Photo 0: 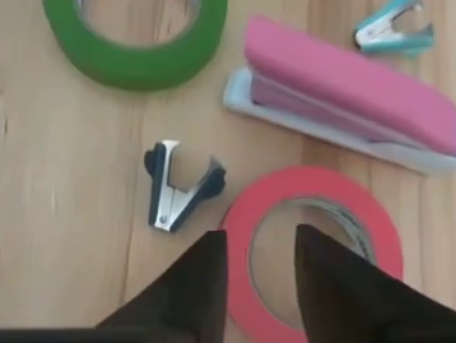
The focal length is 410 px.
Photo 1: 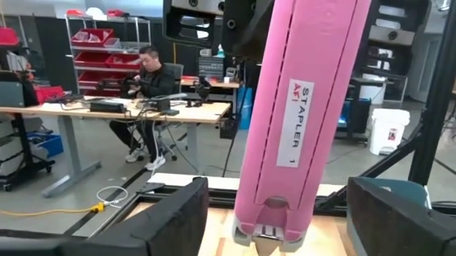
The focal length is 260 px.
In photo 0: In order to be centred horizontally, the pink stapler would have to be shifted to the left.
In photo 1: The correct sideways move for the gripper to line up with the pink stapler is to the right.
